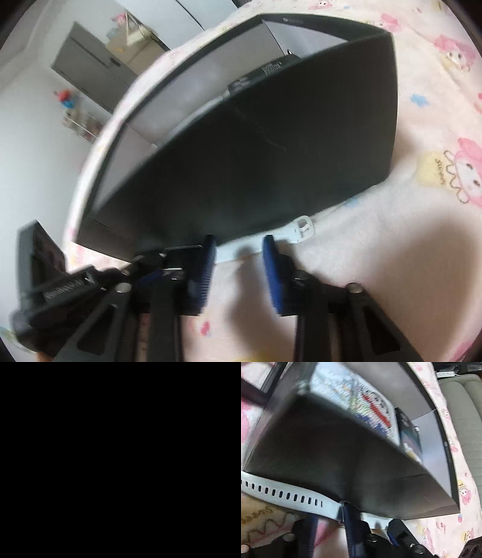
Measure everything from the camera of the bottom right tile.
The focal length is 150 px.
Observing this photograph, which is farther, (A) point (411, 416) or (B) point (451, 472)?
(A) point (411, 416)

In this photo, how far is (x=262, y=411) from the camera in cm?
11.9

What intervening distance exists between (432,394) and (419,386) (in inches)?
21.47

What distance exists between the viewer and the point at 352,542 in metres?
0.08

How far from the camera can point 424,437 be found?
37.0 centimetres

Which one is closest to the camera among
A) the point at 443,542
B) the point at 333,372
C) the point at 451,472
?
the point at 333,372

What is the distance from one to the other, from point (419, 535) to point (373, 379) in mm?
331

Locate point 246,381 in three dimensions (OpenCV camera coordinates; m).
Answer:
(-0.100, -0.076, 0.098)

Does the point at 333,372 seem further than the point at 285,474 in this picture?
Yes

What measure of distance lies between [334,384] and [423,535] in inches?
12.98

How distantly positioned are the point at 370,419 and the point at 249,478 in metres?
0.16

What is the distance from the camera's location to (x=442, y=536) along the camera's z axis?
0.38 m

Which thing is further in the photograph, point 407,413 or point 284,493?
point 407,413

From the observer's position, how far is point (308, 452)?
76 millimetres

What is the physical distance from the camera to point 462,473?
56.9 cm

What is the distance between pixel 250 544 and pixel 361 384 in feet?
0.79

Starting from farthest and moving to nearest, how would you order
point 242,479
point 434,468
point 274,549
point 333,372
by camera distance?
point 434,468 > point 333,372 > point 242,479 > point 274,549

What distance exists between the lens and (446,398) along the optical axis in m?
1.05

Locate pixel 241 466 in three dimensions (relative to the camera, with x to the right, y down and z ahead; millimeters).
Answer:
(-93, 4, 94)

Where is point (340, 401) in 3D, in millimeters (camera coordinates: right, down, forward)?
(-20, -64, 158)

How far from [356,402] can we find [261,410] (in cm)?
11.3

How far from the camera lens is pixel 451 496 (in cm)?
27.8

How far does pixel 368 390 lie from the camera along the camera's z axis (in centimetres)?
23.0
